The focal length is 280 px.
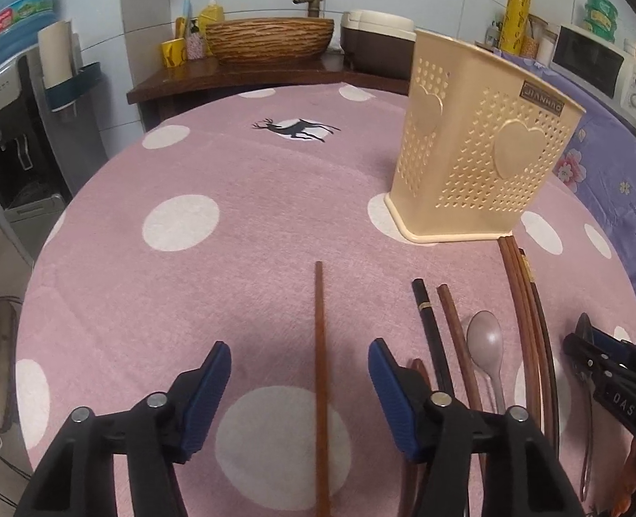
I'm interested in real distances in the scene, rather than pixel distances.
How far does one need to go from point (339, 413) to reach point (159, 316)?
0.124 meters

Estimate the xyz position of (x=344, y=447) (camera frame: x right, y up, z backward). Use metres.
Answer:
(0.015, -0.095, -0.119)

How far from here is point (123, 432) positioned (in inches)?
2.20

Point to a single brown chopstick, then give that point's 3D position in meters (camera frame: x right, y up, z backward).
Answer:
[320, 378], at (0.002, -0.065, -0.144)

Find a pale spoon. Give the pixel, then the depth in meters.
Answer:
[486, 345], 0.148 meters

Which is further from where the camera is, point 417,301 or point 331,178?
point 331,178

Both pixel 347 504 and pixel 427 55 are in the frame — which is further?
pixel 427 55

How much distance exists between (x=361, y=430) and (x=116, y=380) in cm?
14.5

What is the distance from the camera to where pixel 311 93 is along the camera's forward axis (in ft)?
1.451

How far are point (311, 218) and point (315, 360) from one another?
4.54 inches

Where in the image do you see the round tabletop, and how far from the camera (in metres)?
[189,180], 0.251 metres

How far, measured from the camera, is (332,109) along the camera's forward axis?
1.287ft

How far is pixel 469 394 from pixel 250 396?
12.8 cm

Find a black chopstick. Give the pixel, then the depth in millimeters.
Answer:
(430, 332), 162 millimeters

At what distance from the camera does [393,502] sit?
9.9 centimetres

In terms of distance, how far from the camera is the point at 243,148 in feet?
0.966

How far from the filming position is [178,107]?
0.635m

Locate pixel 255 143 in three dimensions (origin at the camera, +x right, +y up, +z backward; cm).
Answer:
(-7.1, 13.5, -30.4)

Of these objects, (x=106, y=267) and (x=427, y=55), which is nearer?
(x=427, y=55)

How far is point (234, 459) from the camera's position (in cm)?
11.0

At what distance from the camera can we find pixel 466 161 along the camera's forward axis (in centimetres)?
16.0

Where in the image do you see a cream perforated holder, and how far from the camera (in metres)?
(479, 148), 0.151 metres
